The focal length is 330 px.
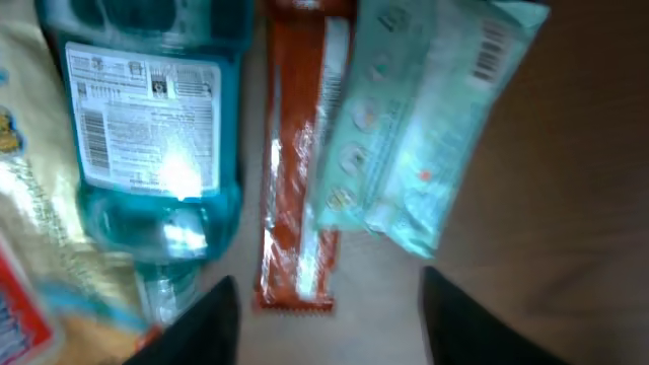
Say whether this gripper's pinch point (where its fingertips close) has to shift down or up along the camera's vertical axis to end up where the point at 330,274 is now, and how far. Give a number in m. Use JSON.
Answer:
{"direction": "down", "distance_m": 0.024}

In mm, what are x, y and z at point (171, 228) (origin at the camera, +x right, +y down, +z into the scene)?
(-69, 22, 152)

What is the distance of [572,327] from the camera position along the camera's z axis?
23.2 cm

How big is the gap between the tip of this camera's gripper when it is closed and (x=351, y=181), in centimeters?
6.2

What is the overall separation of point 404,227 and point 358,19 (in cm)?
9.9

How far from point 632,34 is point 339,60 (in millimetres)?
143

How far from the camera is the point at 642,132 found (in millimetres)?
175

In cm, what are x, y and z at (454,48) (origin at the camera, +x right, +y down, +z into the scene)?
(5.1, -5.1, 12.6)

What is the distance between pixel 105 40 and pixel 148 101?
0.081ft

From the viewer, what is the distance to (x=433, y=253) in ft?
0.67

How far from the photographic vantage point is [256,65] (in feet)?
0.52

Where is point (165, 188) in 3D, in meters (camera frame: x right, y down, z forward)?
(-0.069, 0.003, 0.144)

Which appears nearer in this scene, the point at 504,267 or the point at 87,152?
the point at 87,152

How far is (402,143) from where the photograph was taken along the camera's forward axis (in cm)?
14.0

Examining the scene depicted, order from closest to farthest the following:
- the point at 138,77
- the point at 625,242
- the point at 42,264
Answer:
the point at 138,77
the point at 42,264
the point at 625,242

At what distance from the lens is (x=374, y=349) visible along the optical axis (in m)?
0.24

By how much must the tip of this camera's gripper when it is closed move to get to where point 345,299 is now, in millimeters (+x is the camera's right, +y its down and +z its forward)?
(16, 44, 123)

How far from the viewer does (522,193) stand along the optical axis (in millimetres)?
188

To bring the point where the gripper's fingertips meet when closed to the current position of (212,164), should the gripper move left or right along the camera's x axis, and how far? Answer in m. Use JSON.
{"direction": "left", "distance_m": 0.048}

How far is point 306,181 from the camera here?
0.16 metres

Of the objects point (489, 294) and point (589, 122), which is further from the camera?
point (489, 294)

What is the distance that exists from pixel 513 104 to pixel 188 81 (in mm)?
156

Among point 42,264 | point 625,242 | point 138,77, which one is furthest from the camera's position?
point 625,242

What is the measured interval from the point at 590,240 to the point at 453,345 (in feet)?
0.61

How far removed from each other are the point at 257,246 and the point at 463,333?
5.85 inches

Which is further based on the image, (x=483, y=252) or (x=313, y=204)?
(x=483, y=252)

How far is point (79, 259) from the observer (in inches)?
6.56
